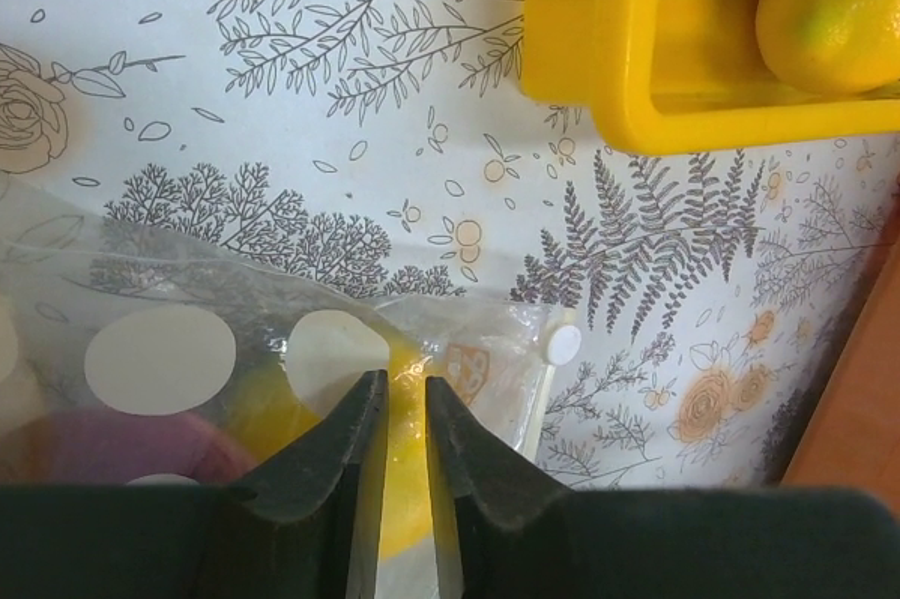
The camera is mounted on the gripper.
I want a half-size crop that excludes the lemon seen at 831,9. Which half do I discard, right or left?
Right
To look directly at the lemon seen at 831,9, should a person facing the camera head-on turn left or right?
Left
